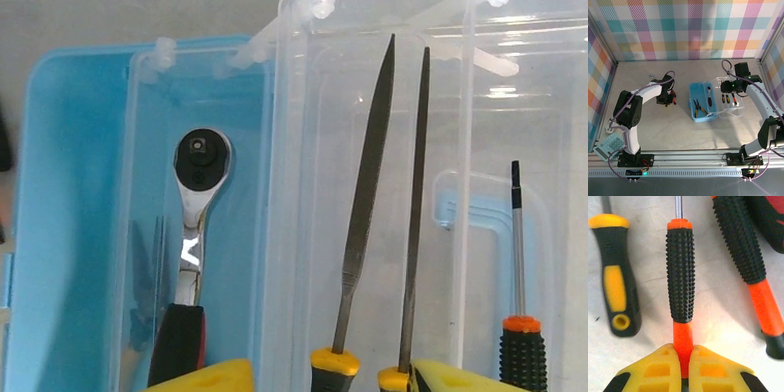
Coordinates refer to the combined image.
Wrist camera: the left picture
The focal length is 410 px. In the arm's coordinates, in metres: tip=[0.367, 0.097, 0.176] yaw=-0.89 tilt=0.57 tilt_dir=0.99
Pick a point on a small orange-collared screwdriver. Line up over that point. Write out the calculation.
Small orange-collared screwdriver: at (520, 288)
Going straight down, the gripper lands at: (379, 305)
Error right in the image ≈ 0.080 m
Error up in the image ≈ 0.011 m
Image right, in the arm's axes = (cos(yaw), sin(yaw)) = (cos(-0.89), sin(-0.89)) = (0.629, -0.777)
Image up, in the arm's axes = (-sin(yaw), cos(yaw)) = (0.777, 0.629)
Move = error right · image right + error up · image up = 0.080 · (0.629, -0.777) + 0.011 · (0.777, 0.629) = (0.059, -0.055) m
Target = tip + move = (0.367, 0.097) + (0.059, -0.055) = (0.426, 0.042) m
Length of the move = √(0.059² + (-0.055)²) = 0.081 m
Lined up before the move (within 0.02 m)? 0.081 ≥ 0.02, so no
